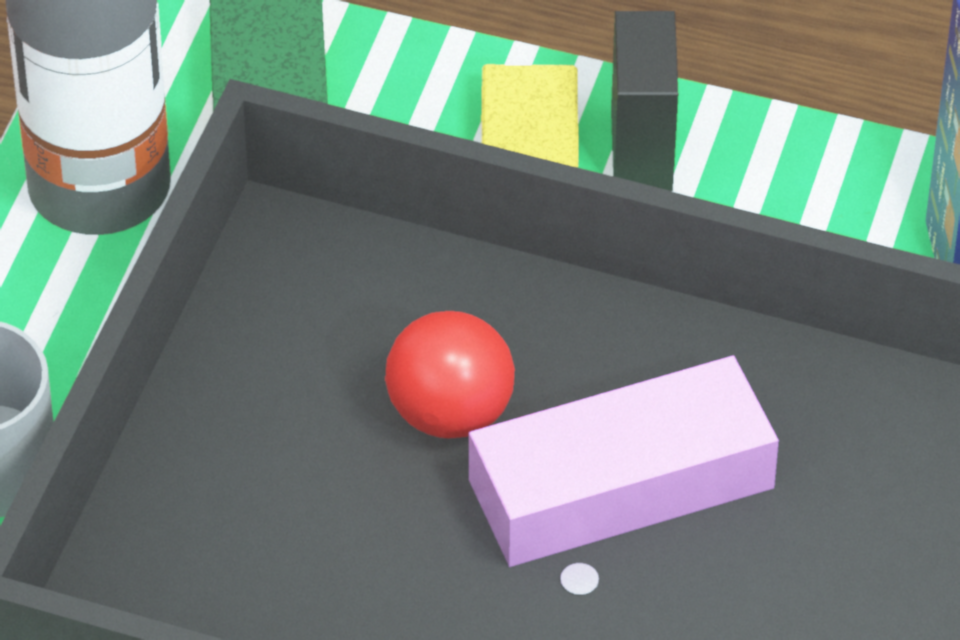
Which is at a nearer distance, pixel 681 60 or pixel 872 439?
pixel 872 439

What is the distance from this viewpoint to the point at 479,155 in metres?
2.562

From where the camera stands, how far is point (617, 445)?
96.72 inches

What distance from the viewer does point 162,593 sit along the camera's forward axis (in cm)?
244.6

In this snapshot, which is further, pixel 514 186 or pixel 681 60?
pixel 681 60

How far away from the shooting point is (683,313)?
2.579 metres

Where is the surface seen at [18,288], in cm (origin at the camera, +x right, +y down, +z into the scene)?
(-27.6, -1.9, 259.3)

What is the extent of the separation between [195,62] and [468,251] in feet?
0.763

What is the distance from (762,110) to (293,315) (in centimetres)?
33.2

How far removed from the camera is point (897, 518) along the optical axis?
2.482 metres

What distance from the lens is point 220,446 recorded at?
251.4cm

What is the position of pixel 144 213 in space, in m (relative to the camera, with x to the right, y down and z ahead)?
(-0.203, -0.064, 2.622)

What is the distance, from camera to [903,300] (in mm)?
2527

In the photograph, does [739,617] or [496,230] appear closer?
[739,617]

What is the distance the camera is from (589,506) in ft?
8.012

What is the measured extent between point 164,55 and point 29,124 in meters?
0.170

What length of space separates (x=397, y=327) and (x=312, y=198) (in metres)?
0.114
